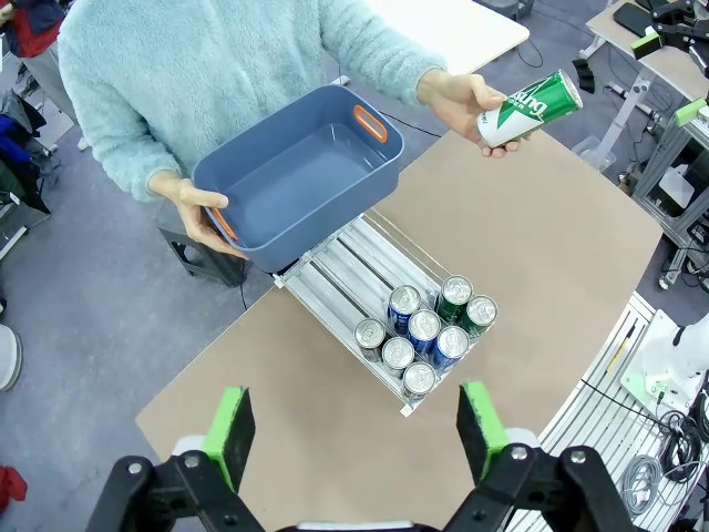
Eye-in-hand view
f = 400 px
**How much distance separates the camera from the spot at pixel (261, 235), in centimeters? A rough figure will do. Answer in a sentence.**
Along the camera's viewing axis, the spot at pixel (261, 235) is 61 cm out.

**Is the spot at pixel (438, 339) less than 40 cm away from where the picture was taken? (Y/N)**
N

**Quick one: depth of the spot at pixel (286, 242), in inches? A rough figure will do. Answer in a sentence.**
The spot at pixel (286, 242) is at a depth of 21 in.

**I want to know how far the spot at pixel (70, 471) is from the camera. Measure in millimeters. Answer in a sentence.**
The spot at pixel (70, 471) has a depth from the camera of 1432 mm.

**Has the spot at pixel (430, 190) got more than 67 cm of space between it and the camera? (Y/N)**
Y

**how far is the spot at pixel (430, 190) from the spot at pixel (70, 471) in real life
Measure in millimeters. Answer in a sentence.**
The real-world distance between the spot at pixel (70, 471) and the spot at pixel (430, 190) is approximately 2057 mm.

